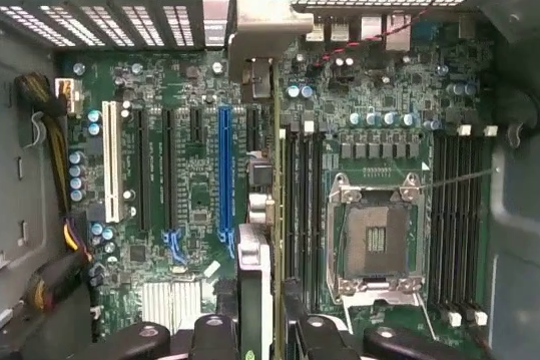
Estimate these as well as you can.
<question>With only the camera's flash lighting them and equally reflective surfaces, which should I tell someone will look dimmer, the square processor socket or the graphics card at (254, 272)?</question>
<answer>the square processor socket</answer>
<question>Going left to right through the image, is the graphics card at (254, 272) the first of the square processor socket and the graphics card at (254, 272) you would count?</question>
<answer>yes</answer>
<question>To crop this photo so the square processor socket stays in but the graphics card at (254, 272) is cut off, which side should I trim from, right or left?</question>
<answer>left</answer>
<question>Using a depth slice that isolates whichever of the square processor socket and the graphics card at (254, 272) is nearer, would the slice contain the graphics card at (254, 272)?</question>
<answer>yes</answer>
